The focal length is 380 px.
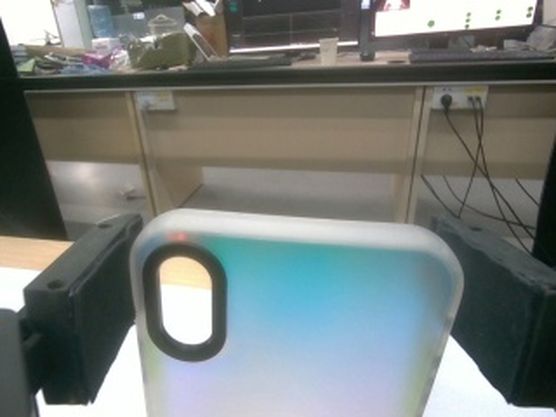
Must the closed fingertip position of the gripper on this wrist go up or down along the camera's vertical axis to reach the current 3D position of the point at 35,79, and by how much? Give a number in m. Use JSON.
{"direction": "up", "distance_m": 0.443}

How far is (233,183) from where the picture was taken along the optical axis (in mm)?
2380

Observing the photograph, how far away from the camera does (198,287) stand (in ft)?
1.371

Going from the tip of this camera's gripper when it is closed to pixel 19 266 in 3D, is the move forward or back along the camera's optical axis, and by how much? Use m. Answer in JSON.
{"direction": "forward", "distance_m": 0.374}

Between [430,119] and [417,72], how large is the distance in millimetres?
390

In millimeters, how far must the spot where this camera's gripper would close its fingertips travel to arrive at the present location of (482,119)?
1460

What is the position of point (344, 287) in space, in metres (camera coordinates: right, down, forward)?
(0.014, 0.017, 0.082)

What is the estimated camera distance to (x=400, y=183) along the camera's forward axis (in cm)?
163.7

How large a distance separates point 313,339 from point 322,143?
155.0 centimetres

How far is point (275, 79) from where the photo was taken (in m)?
1.129

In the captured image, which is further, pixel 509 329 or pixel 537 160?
pixel 537 160

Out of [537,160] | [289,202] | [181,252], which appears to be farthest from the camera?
[289,202]

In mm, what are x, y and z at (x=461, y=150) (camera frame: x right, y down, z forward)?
(663, -211, 1420)

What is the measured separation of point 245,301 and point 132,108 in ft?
5.640

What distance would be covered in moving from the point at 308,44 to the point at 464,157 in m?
0.837

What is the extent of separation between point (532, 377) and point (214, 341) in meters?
0.065

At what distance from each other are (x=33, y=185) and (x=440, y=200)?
1.805 metres

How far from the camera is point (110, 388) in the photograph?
298 mm

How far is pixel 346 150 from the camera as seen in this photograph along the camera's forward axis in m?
1.594

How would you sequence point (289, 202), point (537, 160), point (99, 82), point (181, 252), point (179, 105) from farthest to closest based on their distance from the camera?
1. point (289, 202)
2. point (179, 105)
3. point (537, 160)
4. point (99, 82)
5. point (181, 252)

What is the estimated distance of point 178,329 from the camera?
35.6cm

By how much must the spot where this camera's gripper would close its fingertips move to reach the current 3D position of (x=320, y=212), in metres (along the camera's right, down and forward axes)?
(0.217, 0.016, 1.876)

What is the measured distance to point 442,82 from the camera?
1094 mm

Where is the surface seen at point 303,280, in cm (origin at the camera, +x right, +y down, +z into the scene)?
(0.5, 1.5, 8.1)

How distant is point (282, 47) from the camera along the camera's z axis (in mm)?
1750

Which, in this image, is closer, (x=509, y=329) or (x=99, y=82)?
(x=509, y=329)

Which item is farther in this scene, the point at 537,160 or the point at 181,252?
the point at 537,160
